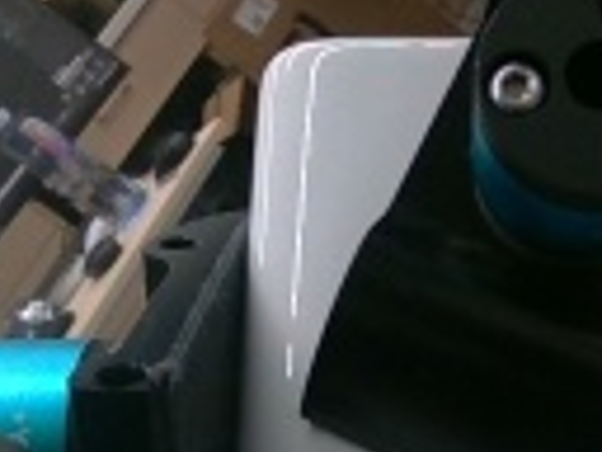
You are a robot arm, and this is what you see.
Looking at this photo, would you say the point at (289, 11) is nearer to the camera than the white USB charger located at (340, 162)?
no
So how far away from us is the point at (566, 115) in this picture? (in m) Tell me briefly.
It's roughly 0.075 metres from the lens.
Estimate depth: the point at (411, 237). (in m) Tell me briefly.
About 0.080 metres.
